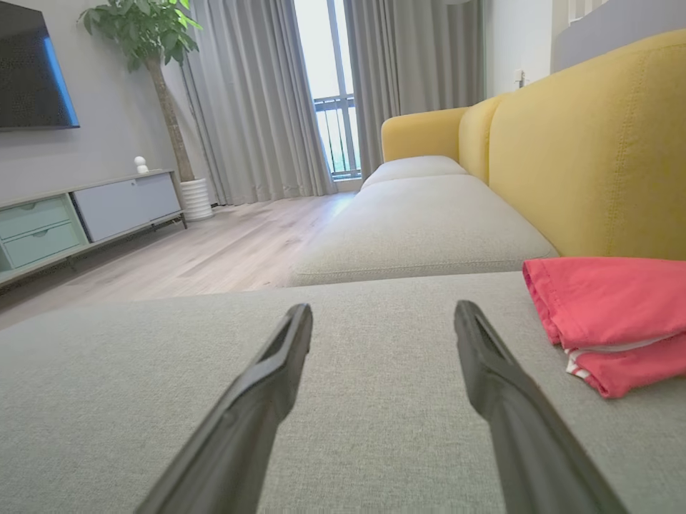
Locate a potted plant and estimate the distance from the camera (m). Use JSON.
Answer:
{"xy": [148, 43], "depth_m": 2.981}

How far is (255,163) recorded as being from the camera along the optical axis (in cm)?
399.3

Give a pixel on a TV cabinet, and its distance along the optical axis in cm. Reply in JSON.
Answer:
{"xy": [42, 220], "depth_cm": 201.9}

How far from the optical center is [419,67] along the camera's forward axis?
3.333 metres

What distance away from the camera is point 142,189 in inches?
107.40

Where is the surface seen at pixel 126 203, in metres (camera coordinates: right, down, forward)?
(-1.471, -0.357, 2.563)

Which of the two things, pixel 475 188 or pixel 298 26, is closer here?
pixel 475 188

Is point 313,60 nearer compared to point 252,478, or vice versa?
point 252,478

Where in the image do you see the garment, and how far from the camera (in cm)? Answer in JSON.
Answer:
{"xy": [657, 320], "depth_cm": 23.1}

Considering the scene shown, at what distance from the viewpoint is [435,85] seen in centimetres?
334.3

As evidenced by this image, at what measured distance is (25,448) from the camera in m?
0.282

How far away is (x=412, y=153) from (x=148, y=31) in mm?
2238

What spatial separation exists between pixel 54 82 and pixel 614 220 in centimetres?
318.7

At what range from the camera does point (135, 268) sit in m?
2.200

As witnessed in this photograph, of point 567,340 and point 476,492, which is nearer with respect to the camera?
point 476,492

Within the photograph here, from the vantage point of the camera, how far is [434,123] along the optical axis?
259.8cm

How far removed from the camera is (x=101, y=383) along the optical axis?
1.146 ft

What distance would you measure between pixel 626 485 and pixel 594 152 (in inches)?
21.33

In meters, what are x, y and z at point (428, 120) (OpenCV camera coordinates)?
(0.631, -1.005, 2.615)

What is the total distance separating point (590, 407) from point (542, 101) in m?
0.822
